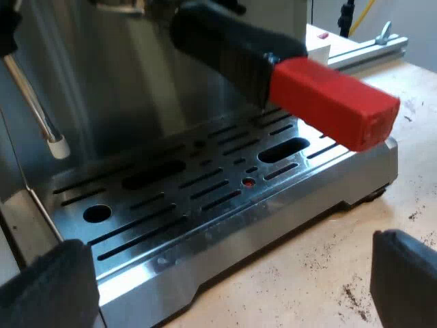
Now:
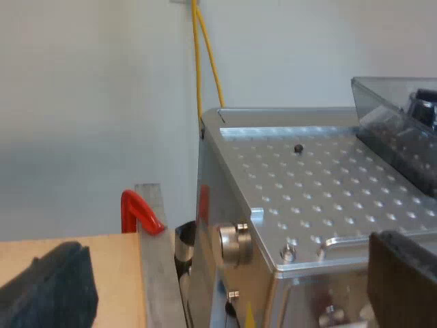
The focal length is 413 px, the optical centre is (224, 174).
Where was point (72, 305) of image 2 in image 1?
on the gripper
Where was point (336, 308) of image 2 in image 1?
out of view
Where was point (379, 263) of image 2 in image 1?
on the gripper
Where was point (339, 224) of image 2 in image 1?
out of view
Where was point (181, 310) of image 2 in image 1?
out of view
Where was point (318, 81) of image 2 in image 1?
out of view
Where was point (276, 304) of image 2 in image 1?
out of view
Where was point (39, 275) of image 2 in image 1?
on the gripper
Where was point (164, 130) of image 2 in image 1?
out of view
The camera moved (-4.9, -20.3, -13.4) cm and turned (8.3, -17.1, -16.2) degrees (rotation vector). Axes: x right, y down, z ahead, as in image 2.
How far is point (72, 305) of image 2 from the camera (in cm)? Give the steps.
Same point in image 1: it moves with the camera, so can't triangulate
Depth by eye ≈ 10.5 cm
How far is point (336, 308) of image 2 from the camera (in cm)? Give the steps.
Same point in image 1: out of view, so can't triangulate
Depth by eye ≈ 28.1 cm
